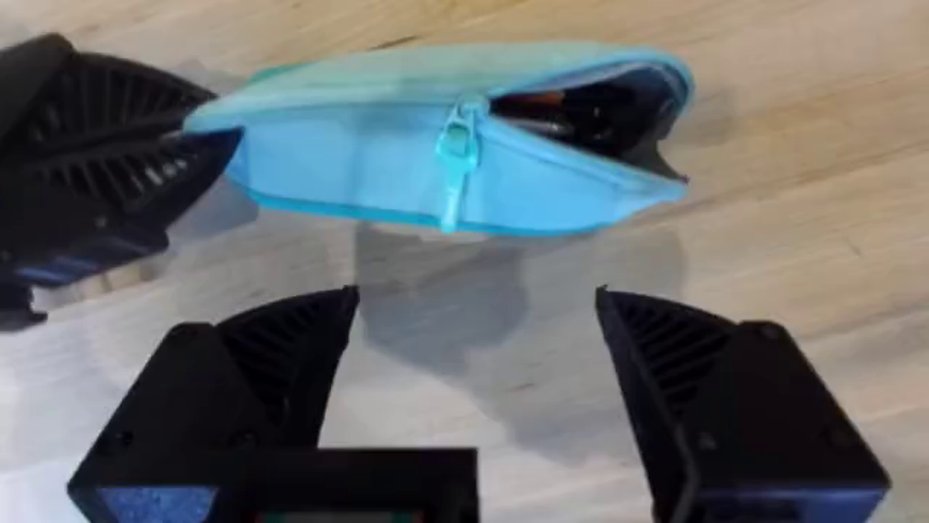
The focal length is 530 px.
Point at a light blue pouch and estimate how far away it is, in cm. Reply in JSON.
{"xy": [379, 143], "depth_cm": 22.9}
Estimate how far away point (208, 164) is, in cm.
22.7
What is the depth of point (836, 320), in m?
0.31
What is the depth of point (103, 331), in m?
0.33
